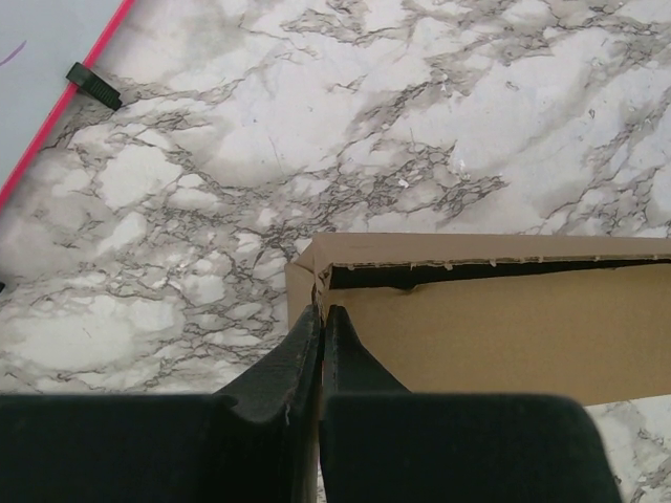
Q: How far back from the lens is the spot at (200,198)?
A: approximately 342mm
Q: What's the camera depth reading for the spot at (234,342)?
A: approximately 346mm
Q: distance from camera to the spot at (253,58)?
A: approximately 348mm
